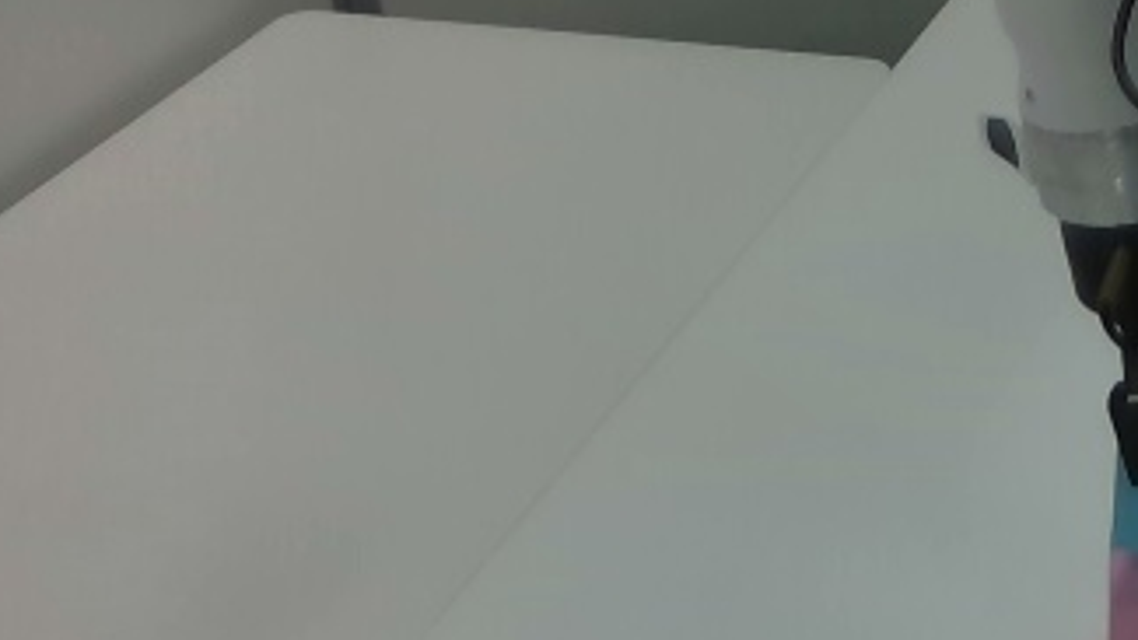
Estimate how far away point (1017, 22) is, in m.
0.898
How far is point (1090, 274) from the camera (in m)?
0.972
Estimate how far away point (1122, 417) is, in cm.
97.5
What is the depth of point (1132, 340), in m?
0.982
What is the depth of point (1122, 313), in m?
0.975
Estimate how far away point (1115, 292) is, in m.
0.969
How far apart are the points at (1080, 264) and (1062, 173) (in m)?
0.055
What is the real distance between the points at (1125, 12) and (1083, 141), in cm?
6.2
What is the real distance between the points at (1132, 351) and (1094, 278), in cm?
4.0
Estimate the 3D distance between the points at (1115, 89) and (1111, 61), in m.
0.013
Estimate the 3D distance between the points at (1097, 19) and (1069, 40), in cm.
1.5
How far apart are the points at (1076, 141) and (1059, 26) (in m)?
0.054
